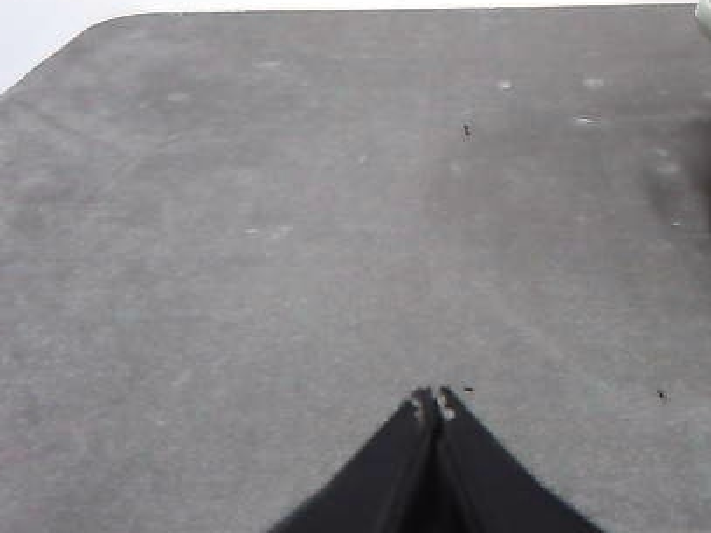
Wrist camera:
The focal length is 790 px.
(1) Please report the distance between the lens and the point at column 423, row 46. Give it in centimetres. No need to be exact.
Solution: 67
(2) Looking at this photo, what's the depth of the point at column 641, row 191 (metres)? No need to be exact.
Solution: 0.43
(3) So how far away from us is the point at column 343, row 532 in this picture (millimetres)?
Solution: 86
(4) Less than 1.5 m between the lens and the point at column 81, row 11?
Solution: yes
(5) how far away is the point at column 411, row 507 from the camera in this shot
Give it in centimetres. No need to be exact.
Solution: 10
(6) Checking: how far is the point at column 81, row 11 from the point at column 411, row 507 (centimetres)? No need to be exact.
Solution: 80
